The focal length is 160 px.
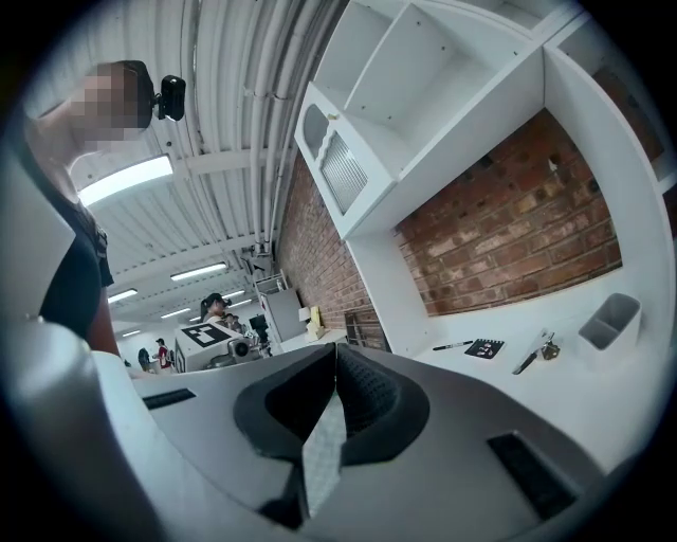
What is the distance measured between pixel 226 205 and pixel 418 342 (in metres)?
2.829

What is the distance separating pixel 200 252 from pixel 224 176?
1944 mm

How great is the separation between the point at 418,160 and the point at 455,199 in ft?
1.047

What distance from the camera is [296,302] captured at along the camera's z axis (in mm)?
2614

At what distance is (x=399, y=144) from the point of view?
0.429m

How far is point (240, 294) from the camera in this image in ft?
13.406

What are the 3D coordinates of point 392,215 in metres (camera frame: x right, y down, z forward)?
(0.192, -0.187, 0.532)

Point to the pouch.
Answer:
(324,450)

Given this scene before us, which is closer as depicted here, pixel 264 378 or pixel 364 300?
pixel 264 378

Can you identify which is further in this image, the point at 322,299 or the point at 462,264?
the point at 322,299

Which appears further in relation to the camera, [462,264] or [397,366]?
[462,264]

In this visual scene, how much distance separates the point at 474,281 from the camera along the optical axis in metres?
0.487

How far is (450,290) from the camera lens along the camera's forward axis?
22.85 inches

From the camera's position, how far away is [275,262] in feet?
12.678

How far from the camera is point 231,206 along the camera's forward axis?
2146 mm

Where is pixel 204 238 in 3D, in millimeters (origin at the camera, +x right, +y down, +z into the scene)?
(-2582, -579, 2545)

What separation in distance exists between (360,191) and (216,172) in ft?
6.877

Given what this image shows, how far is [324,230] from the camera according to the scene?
53.61 inches
